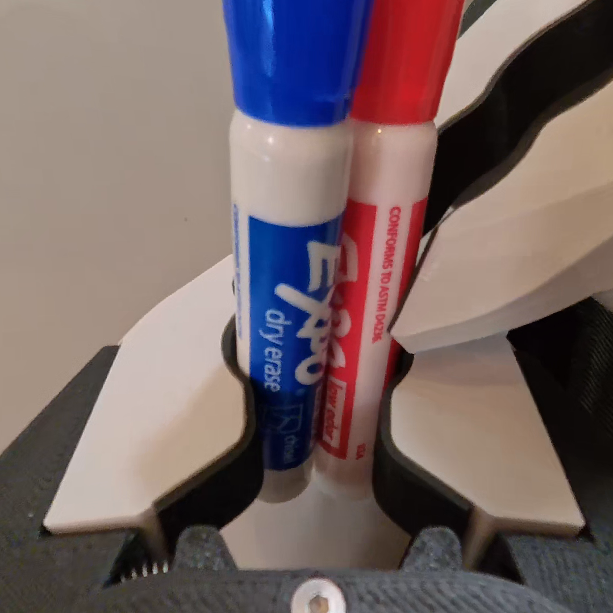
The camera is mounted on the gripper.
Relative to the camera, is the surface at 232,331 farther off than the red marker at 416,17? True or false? True.
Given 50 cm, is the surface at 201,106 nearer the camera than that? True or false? True.
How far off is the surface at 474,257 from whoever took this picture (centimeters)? Close to 7.2 cm.
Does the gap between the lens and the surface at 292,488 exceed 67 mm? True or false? True.
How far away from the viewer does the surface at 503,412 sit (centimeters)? Roughly 7.8 cm from the viewpoint.
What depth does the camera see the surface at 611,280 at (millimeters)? About 67 mm.
